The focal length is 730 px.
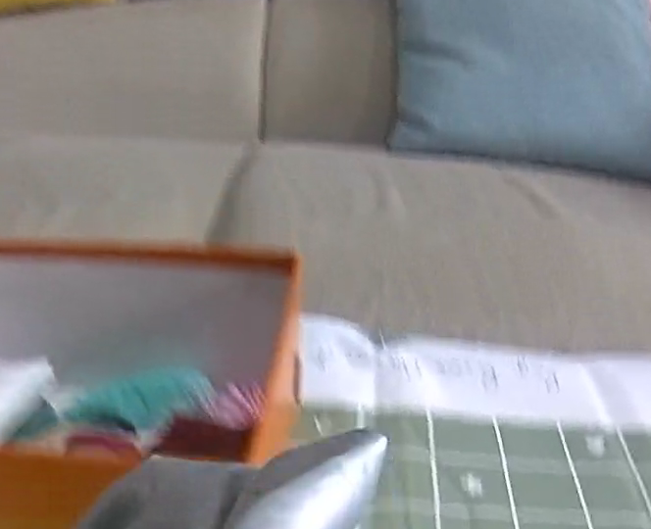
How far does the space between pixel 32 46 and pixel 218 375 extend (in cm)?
99.1

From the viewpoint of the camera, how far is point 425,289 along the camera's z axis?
2.229 ft

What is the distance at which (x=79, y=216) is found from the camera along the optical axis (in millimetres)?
815

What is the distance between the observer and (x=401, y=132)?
1.086 metres

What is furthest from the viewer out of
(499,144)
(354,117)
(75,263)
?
(354,117)

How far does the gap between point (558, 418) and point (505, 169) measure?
570 millimetres

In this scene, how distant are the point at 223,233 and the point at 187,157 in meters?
0.320

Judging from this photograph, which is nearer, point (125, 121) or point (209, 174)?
point (209, 174)

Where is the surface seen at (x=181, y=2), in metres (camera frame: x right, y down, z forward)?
(-0.235, -0.467, 1.219)

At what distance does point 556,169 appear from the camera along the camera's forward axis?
1.050 meters

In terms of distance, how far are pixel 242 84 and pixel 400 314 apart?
70.1 cm

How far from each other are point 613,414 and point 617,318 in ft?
0.581

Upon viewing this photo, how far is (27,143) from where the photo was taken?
117.9 centimetres

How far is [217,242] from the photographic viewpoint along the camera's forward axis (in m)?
0.763

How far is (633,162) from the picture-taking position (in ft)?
3.481

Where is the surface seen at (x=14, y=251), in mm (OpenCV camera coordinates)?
(-199, -13, 445)

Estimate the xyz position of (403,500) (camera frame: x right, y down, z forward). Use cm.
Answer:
(4.7, 13.3, 40.6)

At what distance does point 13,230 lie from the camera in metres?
0.777

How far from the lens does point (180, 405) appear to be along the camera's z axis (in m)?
0.447

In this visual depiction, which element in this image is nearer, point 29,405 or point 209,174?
point 29,405

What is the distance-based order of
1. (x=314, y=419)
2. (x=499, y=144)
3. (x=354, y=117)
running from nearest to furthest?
(x=314, y=419) < (x=499, y=144) < (x=354, y=117)

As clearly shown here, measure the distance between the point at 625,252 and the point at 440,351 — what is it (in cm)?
33.1

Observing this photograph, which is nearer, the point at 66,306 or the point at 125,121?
the point at 66,306
